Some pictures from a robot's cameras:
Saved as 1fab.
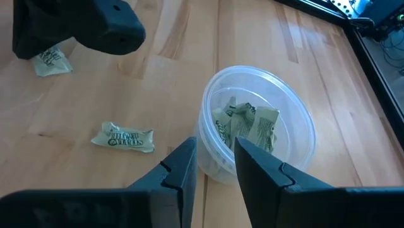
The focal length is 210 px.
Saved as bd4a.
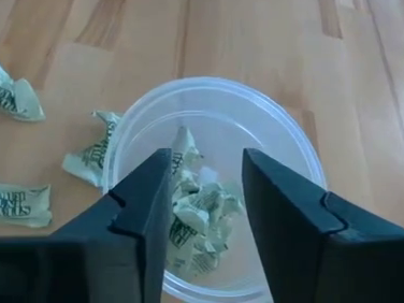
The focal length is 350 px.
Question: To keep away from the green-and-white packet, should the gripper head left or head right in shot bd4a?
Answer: right

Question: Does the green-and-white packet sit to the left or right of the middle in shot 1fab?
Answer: left

